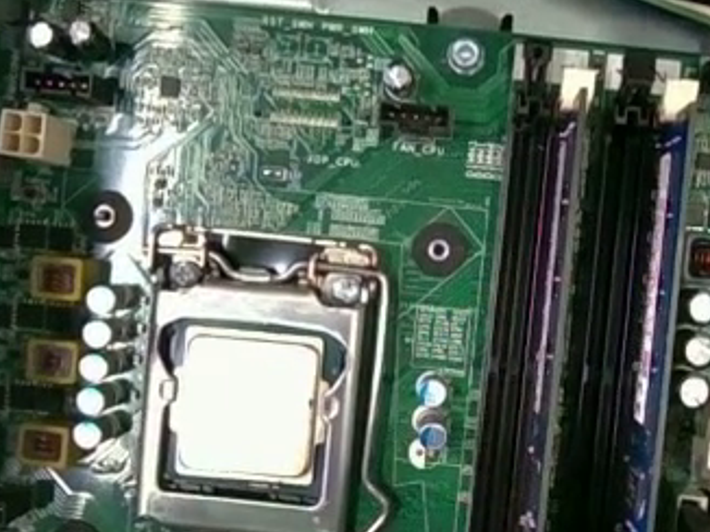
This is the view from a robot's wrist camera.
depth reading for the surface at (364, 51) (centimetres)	19.5
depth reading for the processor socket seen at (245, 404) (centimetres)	19.3
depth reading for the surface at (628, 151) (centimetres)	17.8
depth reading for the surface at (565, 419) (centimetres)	18.4
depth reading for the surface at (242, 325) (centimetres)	19.3
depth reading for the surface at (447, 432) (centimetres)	19.1
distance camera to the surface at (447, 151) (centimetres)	19.2
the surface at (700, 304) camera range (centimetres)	17.3
